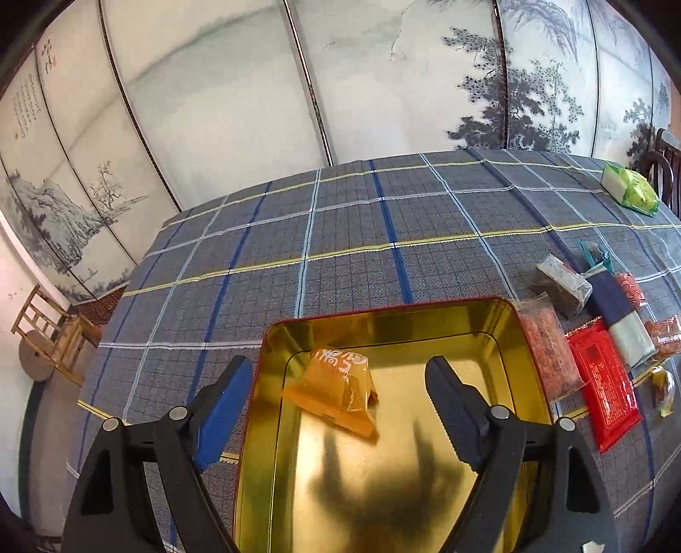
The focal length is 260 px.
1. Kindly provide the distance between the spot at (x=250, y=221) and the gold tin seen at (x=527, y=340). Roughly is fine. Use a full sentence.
A string stretched from the spot at (x=250, y=221) to the gold tin seen at (x=527, y=340) would measure 16 inches.
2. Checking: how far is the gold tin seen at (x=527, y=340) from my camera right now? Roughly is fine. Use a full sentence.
Looking through the camera, the gold tin seen at (x=527, y=340) is about 5 inches away.
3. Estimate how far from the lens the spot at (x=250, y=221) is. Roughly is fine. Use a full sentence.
The z-distance from the camera to the spot at (x=250, y=221) is 16 inches.
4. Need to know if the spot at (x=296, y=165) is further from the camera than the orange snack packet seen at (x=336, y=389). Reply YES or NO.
YES
